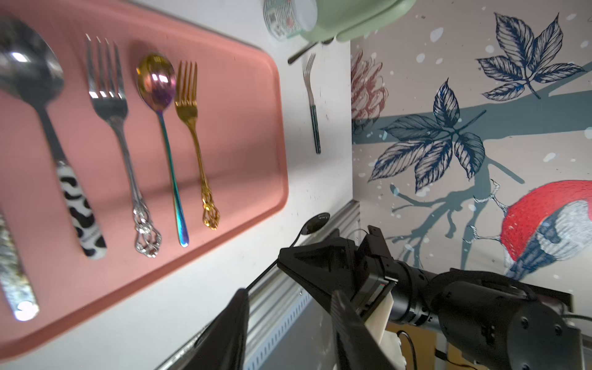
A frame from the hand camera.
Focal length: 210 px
From the lens, the surface at x=232, y=113 is about 12.6 inches away.
In camera coordinates, the surface at x=481, y=125 has a depth of 23.0 inches.
Judging by eye, the surface at x=217, y=264 is 12.5 inches from the camera.
The camera's distance to the surface at x=278, y=74 comes out to 15.1 inches.
